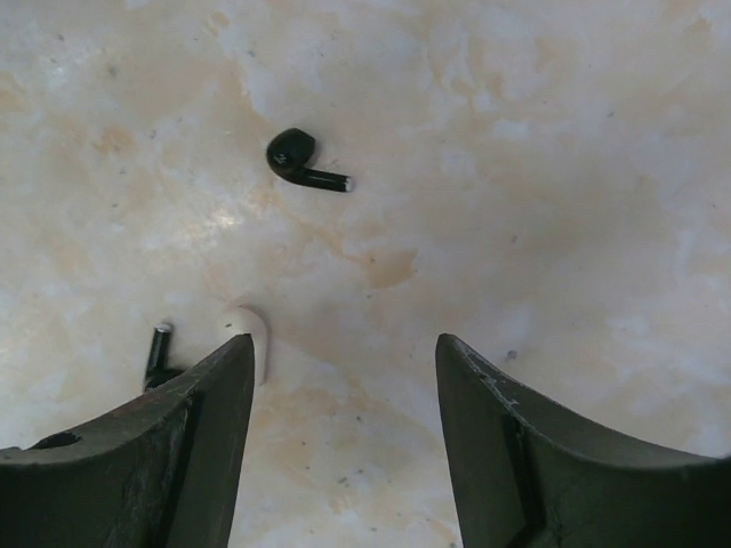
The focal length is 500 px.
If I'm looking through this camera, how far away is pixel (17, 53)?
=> ~180mm.
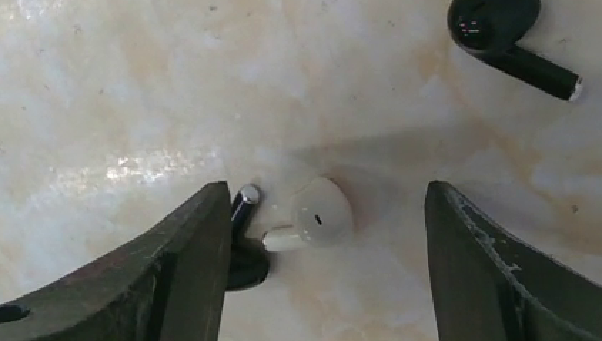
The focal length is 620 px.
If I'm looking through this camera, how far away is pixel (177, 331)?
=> ~101mm.
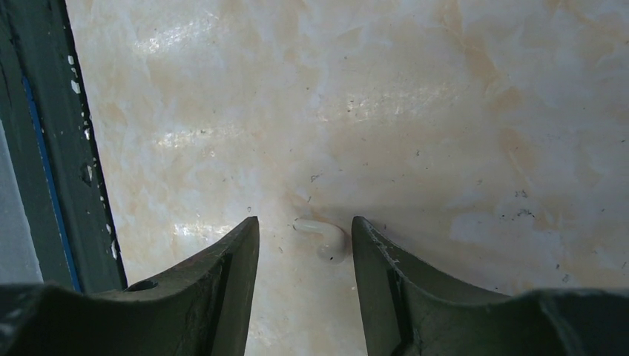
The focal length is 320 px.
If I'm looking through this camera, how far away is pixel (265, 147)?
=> ~168mm.
